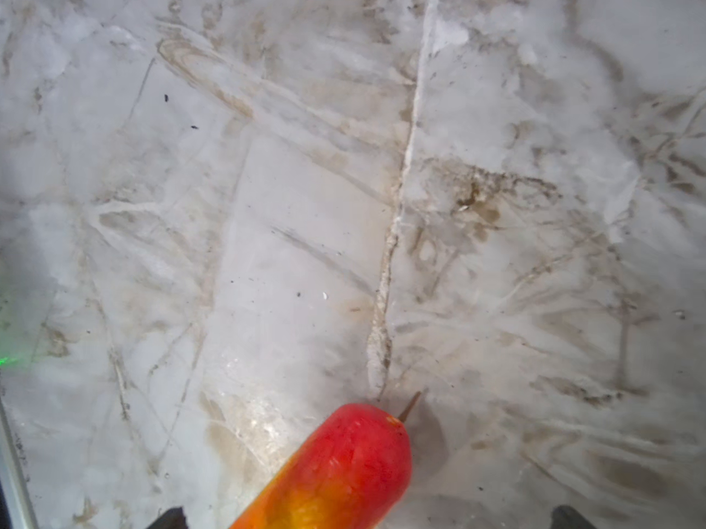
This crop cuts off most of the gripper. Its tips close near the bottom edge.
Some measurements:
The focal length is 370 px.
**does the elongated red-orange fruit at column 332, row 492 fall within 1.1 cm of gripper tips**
Nope

